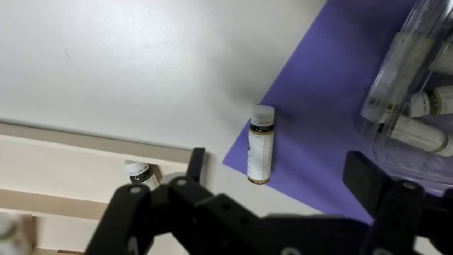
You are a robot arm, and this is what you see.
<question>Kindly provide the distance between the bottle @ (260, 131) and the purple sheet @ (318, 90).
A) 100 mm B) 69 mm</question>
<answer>B</answer>
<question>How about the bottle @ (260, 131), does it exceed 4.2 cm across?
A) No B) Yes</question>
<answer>A</answer>
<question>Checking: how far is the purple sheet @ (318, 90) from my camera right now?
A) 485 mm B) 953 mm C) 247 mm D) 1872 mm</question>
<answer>C</answer>
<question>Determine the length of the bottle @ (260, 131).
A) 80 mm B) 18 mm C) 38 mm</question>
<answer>A</answer>
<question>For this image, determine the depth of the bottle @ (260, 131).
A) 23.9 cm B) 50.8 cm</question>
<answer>A</answer>
